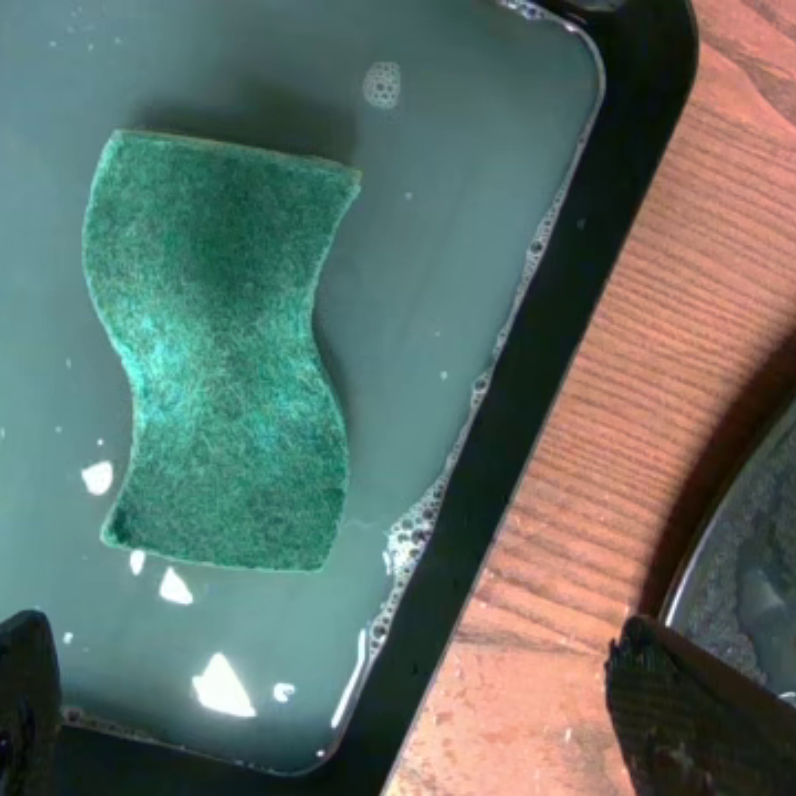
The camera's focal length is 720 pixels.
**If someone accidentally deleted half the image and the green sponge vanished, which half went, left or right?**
left

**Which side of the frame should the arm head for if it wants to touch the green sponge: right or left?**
left

